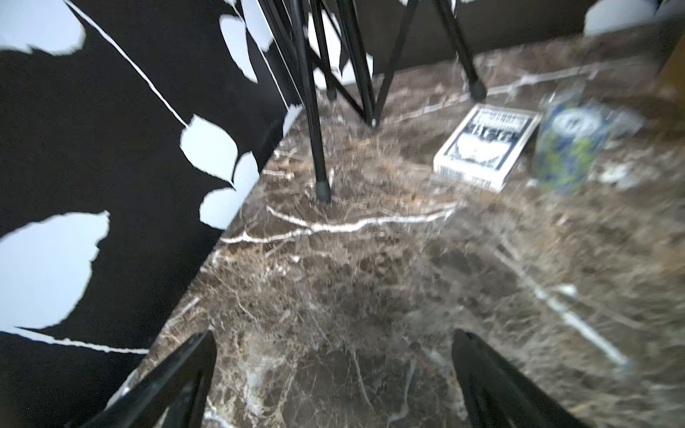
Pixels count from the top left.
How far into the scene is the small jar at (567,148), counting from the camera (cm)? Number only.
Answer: 18.2
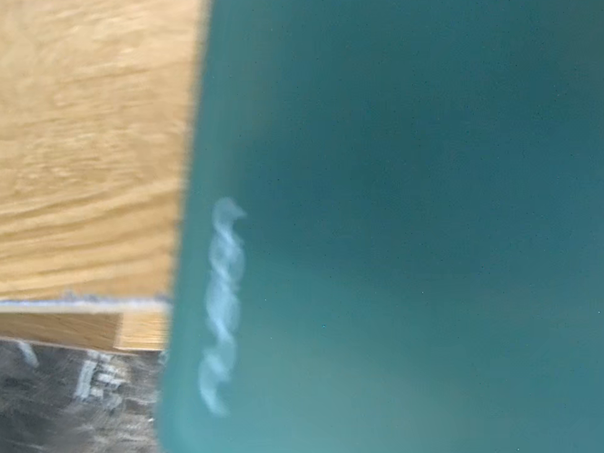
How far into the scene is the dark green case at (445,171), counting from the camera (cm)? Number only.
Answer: 6.7
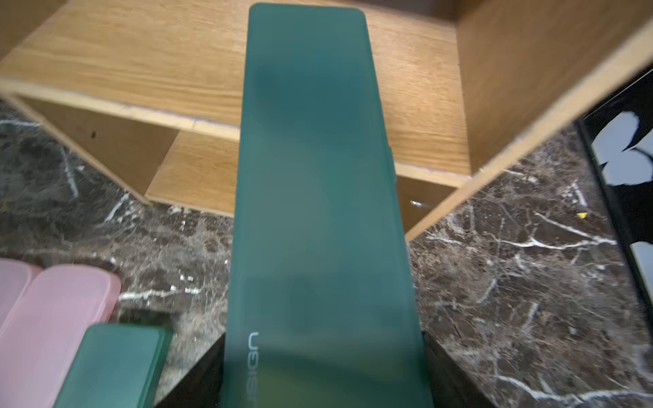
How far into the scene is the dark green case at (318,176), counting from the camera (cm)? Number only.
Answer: 10.1
